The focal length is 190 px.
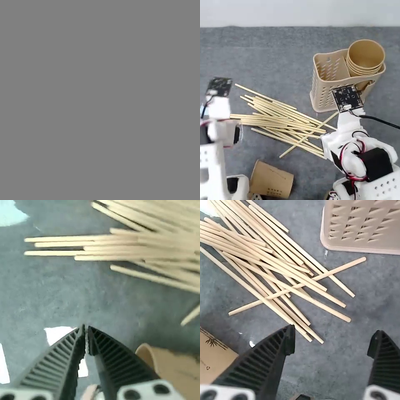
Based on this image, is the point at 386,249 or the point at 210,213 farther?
the point at 210,213

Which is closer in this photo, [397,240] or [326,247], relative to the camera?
[397,240]

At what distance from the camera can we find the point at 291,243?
0.26m

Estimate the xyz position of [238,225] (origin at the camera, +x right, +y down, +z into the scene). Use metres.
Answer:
(-0.087, -0.106, 0.271)

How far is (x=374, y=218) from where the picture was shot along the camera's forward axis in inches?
6.72

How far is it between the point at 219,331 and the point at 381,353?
0.735 ft

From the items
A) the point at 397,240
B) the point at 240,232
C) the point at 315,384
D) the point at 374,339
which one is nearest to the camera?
the point at 374,339

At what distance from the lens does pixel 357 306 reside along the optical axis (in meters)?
0.25

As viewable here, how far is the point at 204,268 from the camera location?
27.3cm

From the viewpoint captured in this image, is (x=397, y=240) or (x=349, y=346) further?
(x=349, y=346)

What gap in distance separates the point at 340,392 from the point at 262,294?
0.16 m

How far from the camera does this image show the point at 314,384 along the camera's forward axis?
244 millimetres

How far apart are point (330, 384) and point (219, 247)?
0.24 m

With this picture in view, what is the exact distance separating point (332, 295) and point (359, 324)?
0.170ft

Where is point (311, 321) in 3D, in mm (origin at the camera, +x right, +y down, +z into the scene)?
(15, 28, 253)

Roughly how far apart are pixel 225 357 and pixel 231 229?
6.97 inches

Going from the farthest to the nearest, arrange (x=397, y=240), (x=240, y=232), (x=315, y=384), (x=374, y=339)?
1. (x=240, y=232)
2. (x=315, y=384)
3. (x=397, y=240)
4. (x=374, y=339)

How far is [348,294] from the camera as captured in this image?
25.2 cm

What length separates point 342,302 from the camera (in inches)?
9.59

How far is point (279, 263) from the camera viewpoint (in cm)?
25.8

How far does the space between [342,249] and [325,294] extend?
0.07m

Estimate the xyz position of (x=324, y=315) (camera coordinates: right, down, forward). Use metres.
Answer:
(0.033, 0.022, 0.252)

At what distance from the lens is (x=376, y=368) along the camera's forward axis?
0.09 meters
